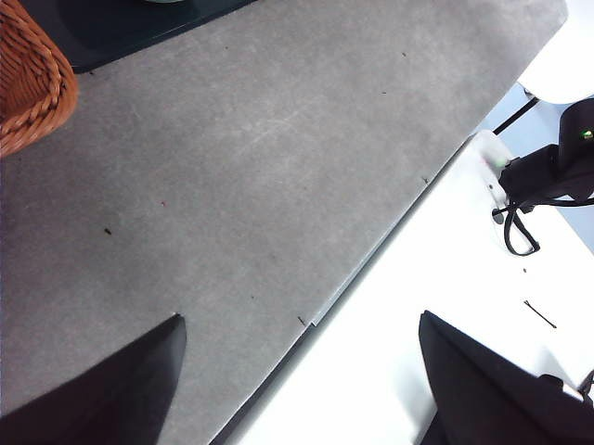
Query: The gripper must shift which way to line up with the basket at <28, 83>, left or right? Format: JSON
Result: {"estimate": "left"}
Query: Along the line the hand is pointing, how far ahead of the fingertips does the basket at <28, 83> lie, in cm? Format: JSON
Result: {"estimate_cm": 15.5}
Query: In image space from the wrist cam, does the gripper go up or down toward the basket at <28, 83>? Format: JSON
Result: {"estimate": "up"}
